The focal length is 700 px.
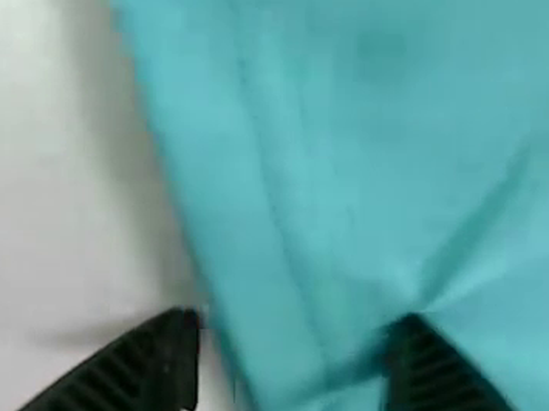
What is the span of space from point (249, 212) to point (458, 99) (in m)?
0.039

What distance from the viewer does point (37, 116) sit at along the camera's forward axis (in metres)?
0.110

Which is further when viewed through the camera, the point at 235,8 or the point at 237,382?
the point at 237,382

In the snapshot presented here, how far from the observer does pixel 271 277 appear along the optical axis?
0.125 metres

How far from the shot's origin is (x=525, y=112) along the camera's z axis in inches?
4.65

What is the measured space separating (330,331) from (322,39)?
0.171 ft

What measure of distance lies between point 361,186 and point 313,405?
4.6 cm

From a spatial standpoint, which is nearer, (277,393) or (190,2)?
(190,2)

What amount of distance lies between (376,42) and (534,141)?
32 millimetres

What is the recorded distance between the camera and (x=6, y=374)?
130mm

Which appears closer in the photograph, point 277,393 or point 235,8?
point 235,8

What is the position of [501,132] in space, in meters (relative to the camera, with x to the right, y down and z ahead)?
(0.038, -0.012, 0.119)

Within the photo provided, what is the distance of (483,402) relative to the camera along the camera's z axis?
4.01 inches

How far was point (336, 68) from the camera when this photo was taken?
0.113m

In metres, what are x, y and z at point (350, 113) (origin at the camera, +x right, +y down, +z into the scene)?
(0.012, -0.015, 0.117)

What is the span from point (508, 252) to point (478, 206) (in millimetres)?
10

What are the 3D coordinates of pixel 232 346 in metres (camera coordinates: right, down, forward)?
(-0.008, 0.027, 0.130)

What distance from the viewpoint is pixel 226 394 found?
0.451 feet

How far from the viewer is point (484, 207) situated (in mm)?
123

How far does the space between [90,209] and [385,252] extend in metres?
0.052

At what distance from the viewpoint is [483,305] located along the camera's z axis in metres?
0.129
